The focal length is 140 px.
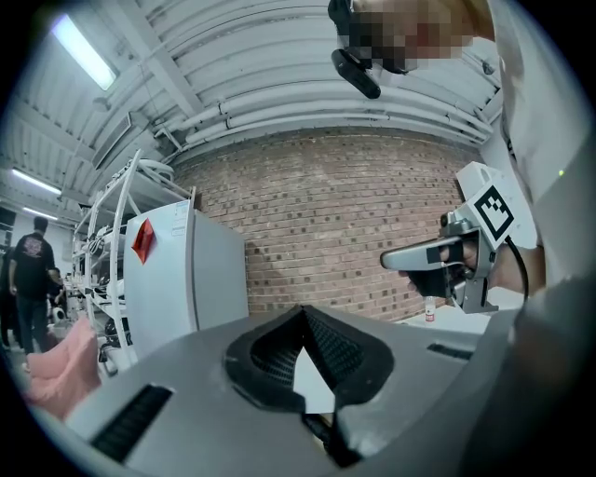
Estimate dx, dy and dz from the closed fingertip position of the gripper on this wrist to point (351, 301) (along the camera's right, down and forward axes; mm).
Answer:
(366, 398, 800)

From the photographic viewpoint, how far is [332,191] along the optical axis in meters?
1.06

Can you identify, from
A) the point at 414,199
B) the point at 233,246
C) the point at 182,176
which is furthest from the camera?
the point at 182,176

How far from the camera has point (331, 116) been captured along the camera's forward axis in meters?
1.03

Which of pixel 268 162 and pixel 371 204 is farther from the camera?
pixel 268 162

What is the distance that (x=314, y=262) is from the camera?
38.61 inches

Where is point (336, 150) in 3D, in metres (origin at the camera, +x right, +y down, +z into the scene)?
(0.344, -0.786, 1.131)

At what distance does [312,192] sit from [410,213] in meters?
0.84

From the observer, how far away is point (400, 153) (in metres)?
1.08

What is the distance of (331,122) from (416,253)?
5.181 ft

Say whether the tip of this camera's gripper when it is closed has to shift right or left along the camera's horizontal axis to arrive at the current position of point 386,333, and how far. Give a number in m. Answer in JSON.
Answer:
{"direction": "right", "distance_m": 0.036}

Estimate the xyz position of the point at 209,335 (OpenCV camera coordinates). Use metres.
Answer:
(-0.047, 0.052, 0.058)

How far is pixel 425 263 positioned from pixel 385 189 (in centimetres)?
113.8

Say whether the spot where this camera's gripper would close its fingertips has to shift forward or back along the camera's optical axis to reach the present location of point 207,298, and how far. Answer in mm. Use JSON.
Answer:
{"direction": "forward", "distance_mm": 399}

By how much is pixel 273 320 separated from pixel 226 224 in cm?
116.9

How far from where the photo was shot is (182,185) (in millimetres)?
1228

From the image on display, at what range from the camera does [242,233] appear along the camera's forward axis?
1.06m

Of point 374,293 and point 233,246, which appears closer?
point 233,246

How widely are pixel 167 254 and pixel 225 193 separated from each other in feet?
2.85

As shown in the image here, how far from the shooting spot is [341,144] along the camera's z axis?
114.0cm

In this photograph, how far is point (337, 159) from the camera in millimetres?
1112

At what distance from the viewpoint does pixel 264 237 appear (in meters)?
1.04

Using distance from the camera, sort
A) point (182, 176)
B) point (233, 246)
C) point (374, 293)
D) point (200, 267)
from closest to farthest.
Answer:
1. point (200, 267)
2. point (233, 246)
3. point (374, 293)
4. point (182, 176)

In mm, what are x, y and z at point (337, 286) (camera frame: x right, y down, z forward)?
(273, 344, 937)

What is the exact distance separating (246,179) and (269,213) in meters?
0.41

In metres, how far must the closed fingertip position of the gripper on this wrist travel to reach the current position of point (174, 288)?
0.56

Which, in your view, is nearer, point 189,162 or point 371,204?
point 371,204
